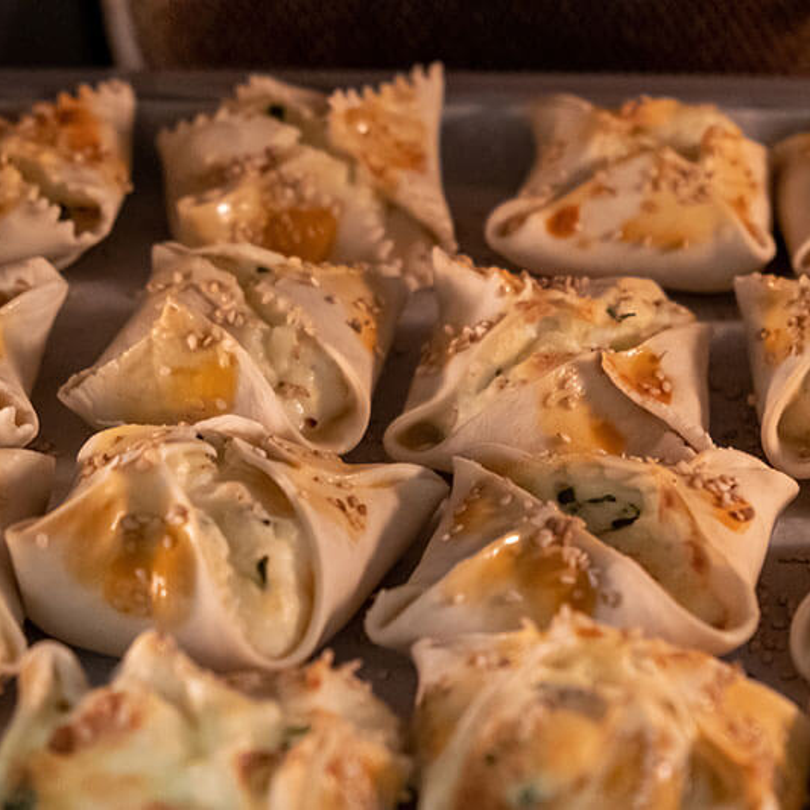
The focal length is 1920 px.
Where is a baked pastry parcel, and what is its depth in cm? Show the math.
Position in the image: (215, 541)
Edges: (14, 563), (427, 520)
Size in pixels = √((427 - 14)² + (563 - 520)²) = 415 px
Actual size ≈ 9.0 cm
Depth = focal length × actual size / size in pixels = 1920 × 9.0 / 415 = 41.6 cm
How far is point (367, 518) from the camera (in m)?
0.433
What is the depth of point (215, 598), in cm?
40.2
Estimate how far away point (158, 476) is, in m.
0.416
